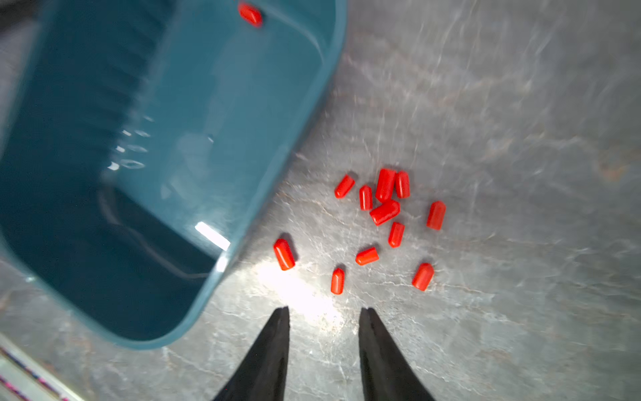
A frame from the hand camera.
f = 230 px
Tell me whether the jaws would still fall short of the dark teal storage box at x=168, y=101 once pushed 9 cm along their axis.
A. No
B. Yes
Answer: B.
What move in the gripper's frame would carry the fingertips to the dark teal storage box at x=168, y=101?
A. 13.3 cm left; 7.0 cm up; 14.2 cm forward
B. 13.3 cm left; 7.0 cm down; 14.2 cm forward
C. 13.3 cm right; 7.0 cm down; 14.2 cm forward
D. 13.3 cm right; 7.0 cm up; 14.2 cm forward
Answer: A.
